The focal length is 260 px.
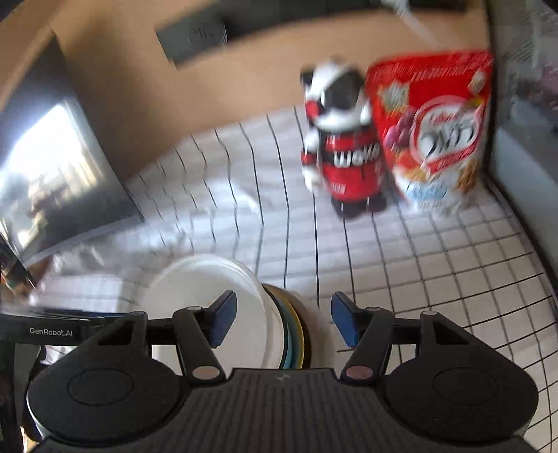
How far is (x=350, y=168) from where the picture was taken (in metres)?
0.340

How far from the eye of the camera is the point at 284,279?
0.380 m

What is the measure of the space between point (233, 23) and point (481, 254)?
1.644 ft

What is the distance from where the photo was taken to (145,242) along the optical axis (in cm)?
53.4

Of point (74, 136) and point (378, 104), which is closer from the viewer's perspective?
point (378, 104)

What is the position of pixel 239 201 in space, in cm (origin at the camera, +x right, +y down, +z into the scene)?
(-7.9, -5.7, 46.6)

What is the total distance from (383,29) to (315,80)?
175 millimetres

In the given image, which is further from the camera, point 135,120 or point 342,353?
point 135,120

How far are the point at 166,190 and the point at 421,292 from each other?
1.598ft

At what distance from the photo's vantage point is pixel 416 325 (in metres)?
0.081

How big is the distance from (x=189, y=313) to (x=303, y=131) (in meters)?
0.423

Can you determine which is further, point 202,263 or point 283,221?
point 283,221

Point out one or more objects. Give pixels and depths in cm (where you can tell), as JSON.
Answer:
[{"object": "red cereal bag", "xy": [435, 129], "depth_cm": 29.3}, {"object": "dark screen", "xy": [52, 174]}]

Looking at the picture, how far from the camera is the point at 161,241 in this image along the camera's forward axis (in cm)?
51.3

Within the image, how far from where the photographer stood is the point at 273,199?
46.2cm

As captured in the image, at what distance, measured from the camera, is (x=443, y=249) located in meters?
0.326

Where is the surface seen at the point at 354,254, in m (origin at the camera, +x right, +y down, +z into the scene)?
(0.104, 0.031, 0.372)

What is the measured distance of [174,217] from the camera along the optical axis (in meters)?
0.511
